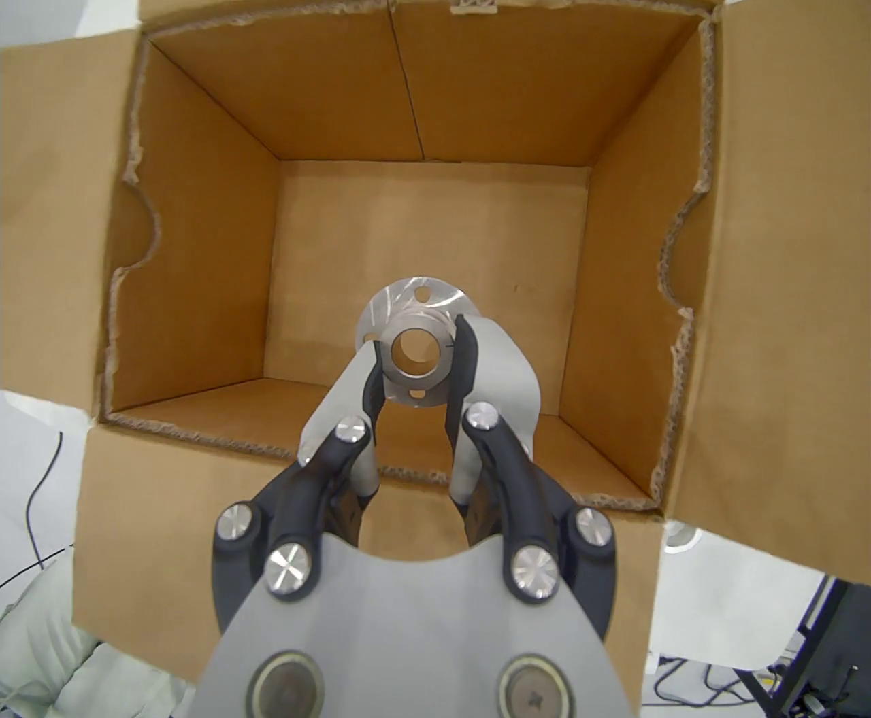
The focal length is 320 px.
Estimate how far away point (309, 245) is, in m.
0.32
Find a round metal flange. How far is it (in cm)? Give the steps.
Location: (427, 305)
Opposite edges: (388, 398), (433, 278)
Apparent size = √((433 - 388)² + (398 - 278)²) = 128 px
True size ≈ 5.3 cm
Depth = focal length · true size / apparent size = 320 · 5.3 / 128 = 13.2 cm
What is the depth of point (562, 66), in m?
0.17
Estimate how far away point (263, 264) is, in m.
0.31
